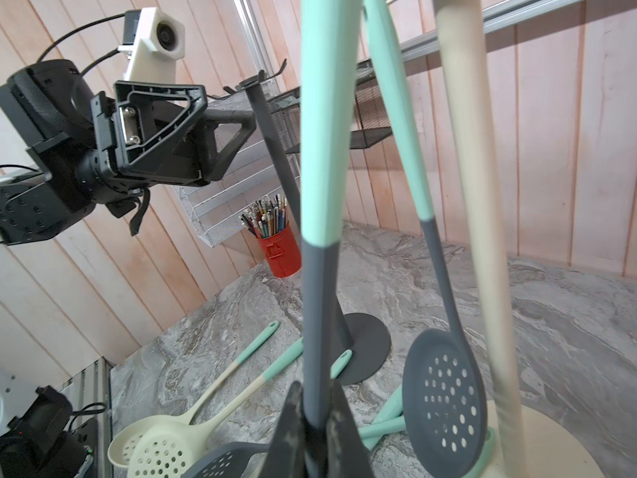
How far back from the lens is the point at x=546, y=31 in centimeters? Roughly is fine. Around 40 cm.
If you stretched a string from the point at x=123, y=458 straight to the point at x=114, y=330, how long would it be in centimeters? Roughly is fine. Around 38 cm.
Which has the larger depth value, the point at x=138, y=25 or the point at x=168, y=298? The point at x=168, y=298.
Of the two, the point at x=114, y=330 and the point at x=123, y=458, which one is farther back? The point at x=114, y=330.
